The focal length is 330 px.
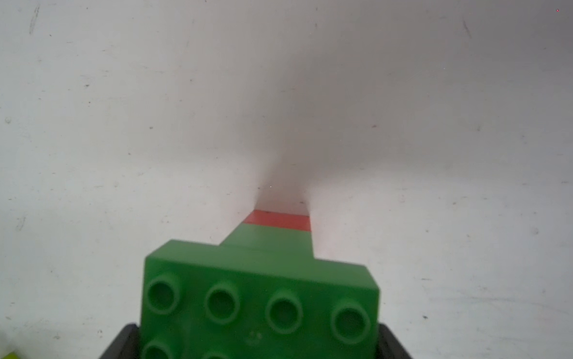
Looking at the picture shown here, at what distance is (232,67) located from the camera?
6.64 inches

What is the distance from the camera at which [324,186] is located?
0.172 metres

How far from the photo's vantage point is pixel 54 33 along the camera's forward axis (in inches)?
6.66

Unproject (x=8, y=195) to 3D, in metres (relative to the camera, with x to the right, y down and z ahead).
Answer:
(-0.164, 0.009, 0.177)

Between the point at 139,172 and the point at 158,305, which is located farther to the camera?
the point at 139,172

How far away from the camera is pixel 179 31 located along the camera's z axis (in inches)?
6.61

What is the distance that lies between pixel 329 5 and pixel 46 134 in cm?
17.1

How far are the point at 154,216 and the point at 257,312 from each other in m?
0.115

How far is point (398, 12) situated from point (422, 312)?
0.464 feet

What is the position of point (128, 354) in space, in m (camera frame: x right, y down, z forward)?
(-0.040, 0.040, 0.080)

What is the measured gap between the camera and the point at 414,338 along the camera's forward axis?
0.178 meters

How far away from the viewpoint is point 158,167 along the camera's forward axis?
0.570 feet

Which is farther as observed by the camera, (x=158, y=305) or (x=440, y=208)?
(x=440, y=208)

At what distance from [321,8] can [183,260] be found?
138 millimetres

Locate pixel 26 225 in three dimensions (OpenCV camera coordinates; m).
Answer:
(-0.152, 0.025, 0.178)

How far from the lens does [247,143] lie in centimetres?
17.2

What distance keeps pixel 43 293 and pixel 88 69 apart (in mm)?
123

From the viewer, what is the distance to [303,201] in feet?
0.568

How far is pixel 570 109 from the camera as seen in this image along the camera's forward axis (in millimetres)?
168

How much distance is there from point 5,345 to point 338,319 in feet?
0.703

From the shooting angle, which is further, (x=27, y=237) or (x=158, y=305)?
(x=27, y=237)
